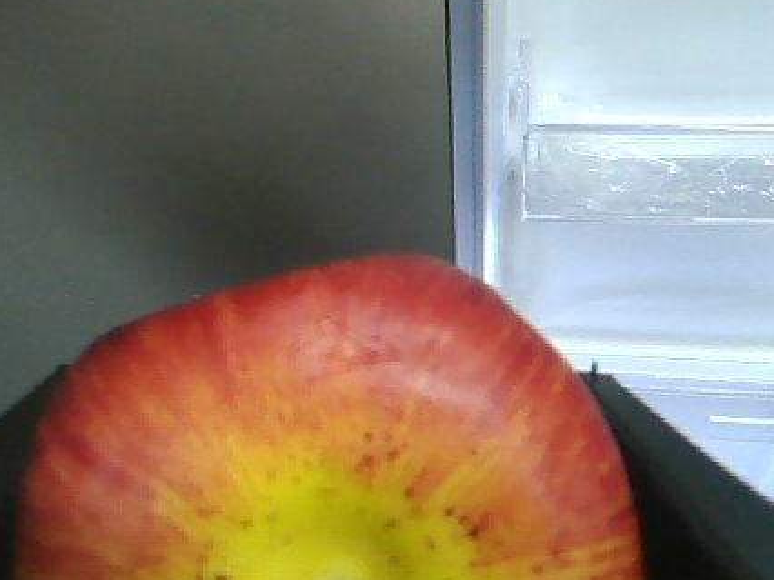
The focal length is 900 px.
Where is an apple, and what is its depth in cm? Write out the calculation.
Position in the image: (335, 466)
Edges: (29, 464), (622, 464)
Span in the image = 622 − 29 = 593 px
Real span ≈ 6.1 cm
Depth = focal length × real span / span in the image = 900 × 6.1 / 593 = 9.3 cm
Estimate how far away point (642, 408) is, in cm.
10.7
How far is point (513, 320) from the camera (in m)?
0.101
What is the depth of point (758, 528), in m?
0.083
